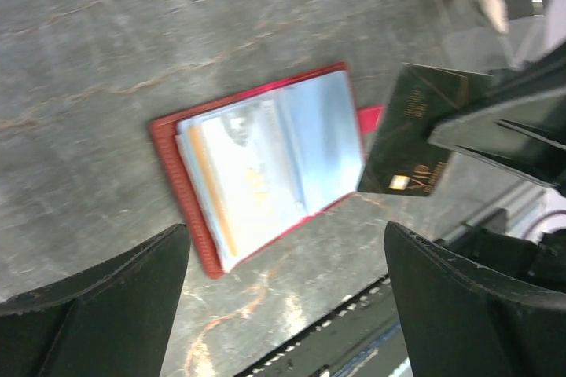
If I stand where the camera is, which way do I move my hand to go from the dark card at x=411, y=133 to the orange card at x=208, y=176, right or left? Answer: left
After releasing the dark card at x=411, y=133, which way in the camera image should the wrist move to get to the orange card at x=208, y=176, left or right? Answer: left
